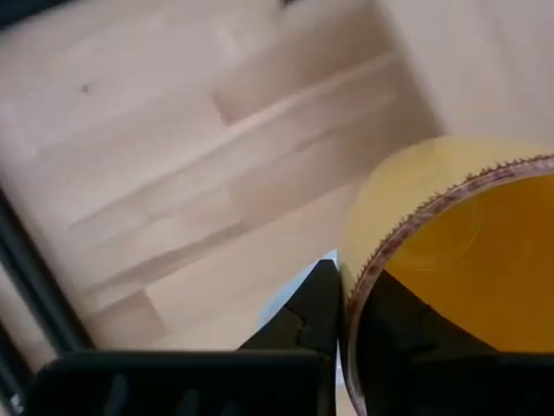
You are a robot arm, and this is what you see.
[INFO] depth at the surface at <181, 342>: 34.8 centimeters
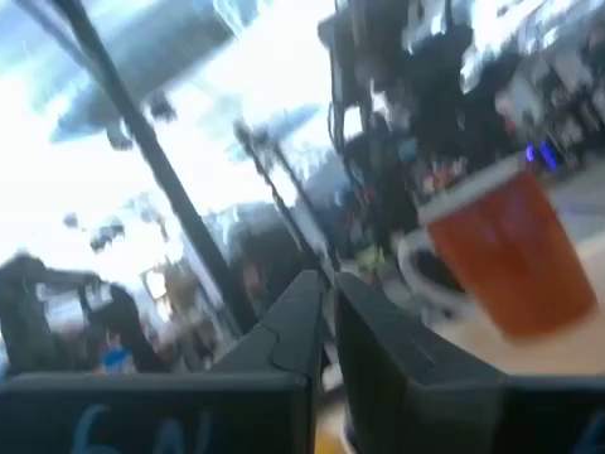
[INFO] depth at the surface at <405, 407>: 6.4 centimeters
